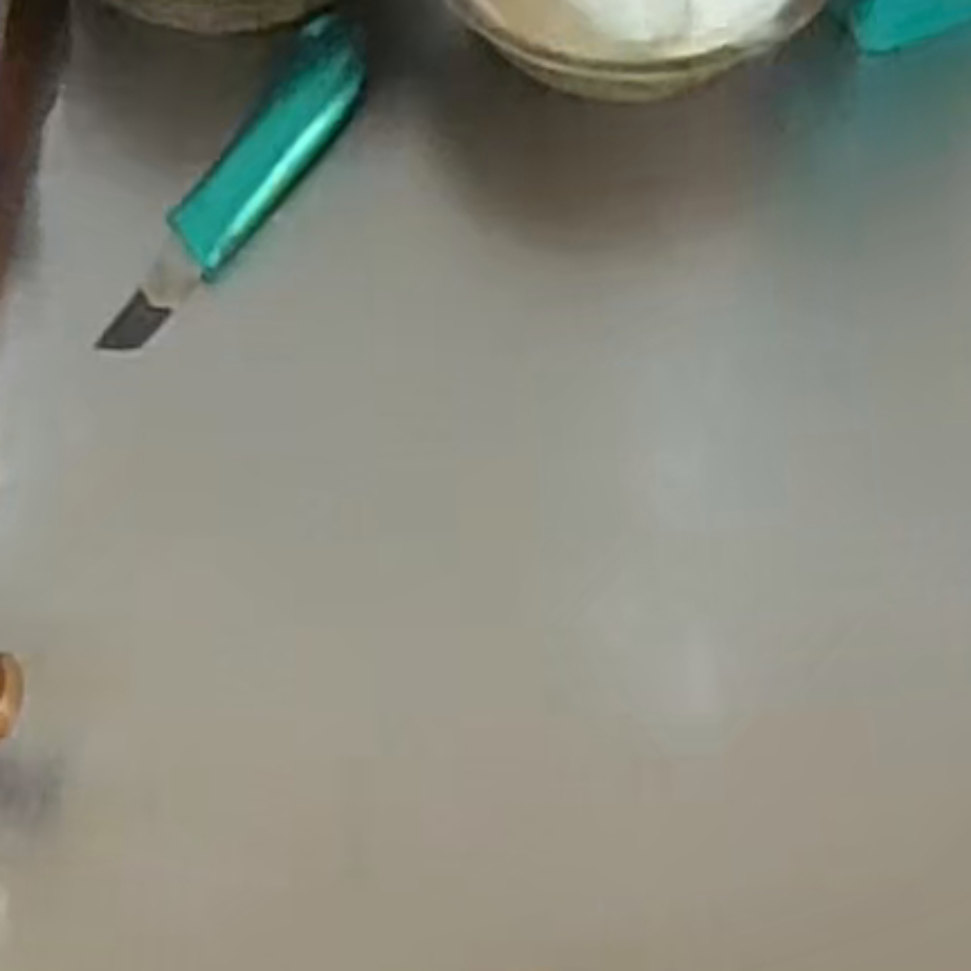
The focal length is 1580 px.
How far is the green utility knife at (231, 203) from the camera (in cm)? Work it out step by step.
Edges: (355, 22), (124, 352)
True span across the line of sight ≈ 16.0 cm
Span in the image = √((355 - 124)² + (352 - 22)²) = 403 px
Depth = focal length × true span / span in the image = 1580 × 16.0 / 403 = 62.7 cm
